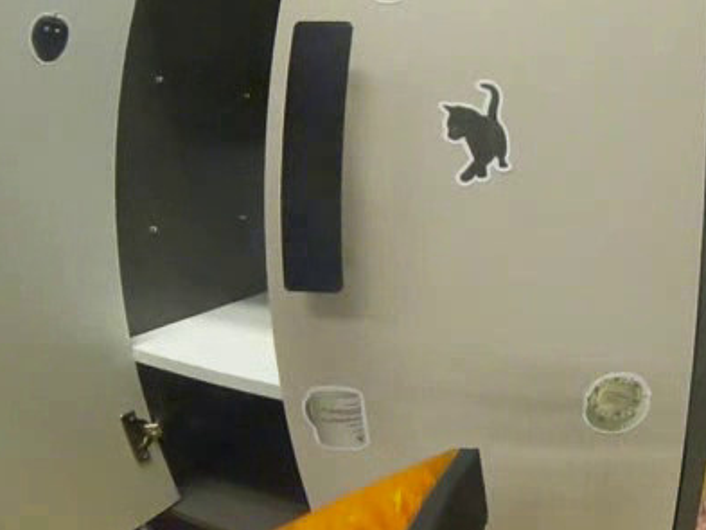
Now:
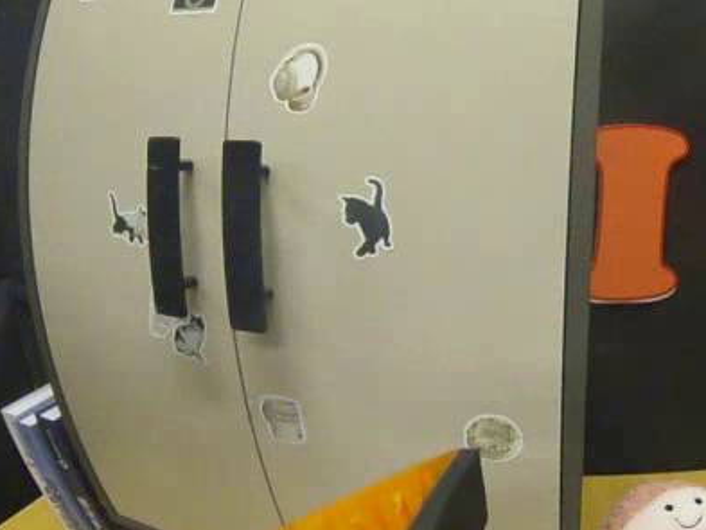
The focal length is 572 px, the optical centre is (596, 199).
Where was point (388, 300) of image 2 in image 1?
[501, 237]
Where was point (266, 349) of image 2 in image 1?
[350, 299]
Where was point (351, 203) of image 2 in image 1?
[456, 113]
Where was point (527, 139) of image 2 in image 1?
[664, 55]
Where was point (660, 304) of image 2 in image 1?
out of view
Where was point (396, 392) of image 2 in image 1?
[504, 346]
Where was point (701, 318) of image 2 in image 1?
out of view
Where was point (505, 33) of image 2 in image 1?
out of view
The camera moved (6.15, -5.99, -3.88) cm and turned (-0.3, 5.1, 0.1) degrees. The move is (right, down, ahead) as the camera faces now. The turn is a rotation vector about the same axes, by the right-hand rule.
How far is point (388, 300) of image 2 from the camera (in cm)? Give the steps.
In image 1: (501, 237)
Lens distortion: too large to triangulate
Depth by eye: about 40.5 cm
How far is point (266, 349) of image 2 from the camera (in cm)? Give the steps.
In image 1: (350, 299)
Lens distortion: too large to triangulate
Depth by eye: about 40.1 cm
